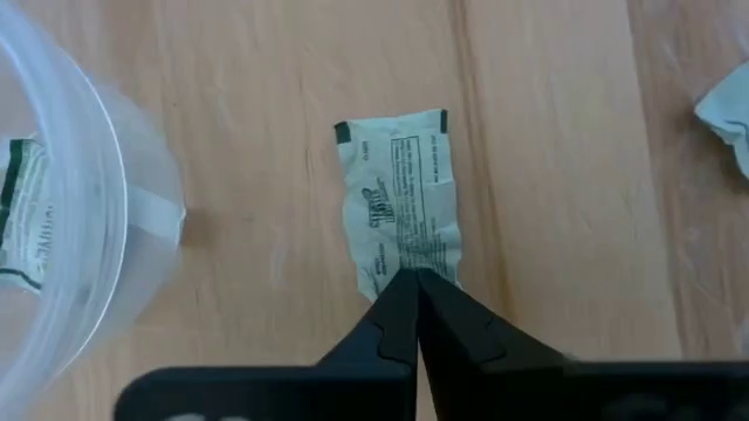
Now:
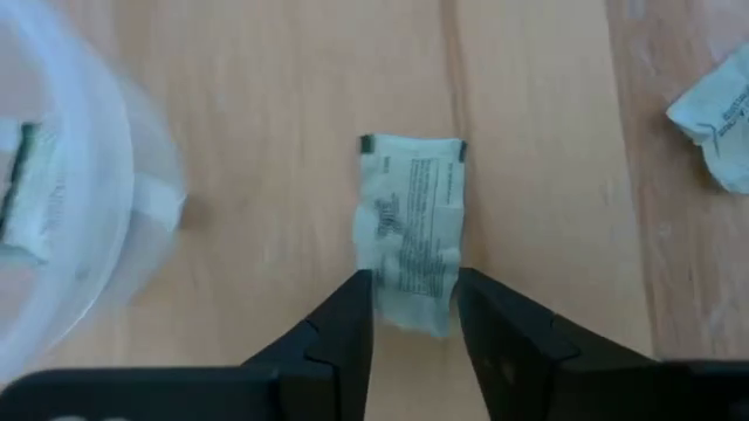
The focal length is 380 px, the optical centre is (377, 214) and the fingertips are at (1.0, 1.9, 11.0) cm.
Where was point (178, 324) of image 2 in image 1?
[187, 343]
